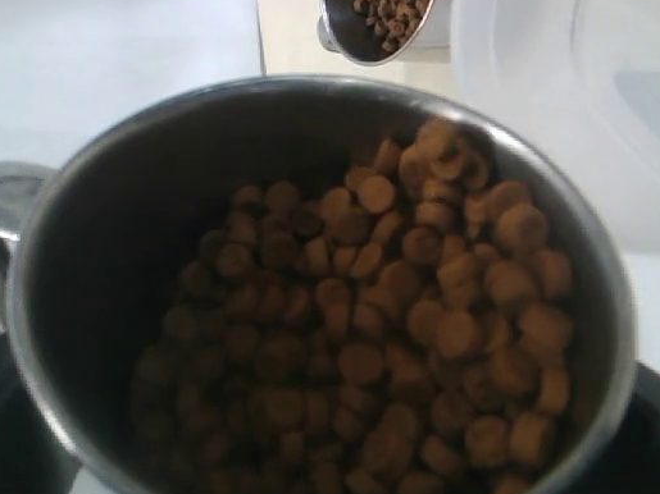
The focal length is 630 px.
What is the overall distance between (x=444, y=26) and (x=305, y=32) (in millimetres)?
193

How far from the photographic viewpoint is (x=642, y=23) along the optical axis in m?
0.16

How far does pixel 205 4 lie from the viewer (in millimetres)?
461

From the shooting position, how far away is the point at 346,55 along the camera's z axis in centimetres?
28.9

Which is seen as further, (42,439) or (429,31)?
(429,31)

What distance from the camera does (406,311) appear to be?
0.11 metres

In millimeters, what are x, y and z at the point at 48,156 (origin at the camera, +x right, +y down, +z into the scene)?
(-188, -60, 418)

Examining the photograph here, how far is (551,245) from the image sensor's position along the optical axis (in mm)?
103

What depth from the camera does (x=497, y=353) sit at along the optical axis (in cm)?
9.8

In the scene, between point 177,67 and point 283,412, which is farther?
point 177,67

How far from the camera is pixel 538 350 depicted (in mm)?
96

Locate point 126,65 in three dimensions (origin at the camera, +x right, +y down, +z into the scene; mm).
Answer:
(-143, -128, 437)

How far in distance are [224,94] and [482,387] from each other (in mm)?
66

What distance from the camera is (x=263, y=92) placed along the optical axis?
11.4 cm

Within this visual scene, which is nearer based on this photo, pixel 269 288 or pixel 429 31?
pixel 269 288

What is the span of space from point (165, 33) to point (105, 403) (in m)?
0.40

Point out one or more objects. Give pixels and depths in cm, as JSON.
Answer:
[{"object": "full mug", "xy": [323, 314], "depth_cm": 11.1}, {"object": "hasty tilt could spill kibble", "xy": [400, 326], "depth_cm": 10.7}]

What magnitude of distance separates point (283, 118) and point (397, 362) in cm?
5.0
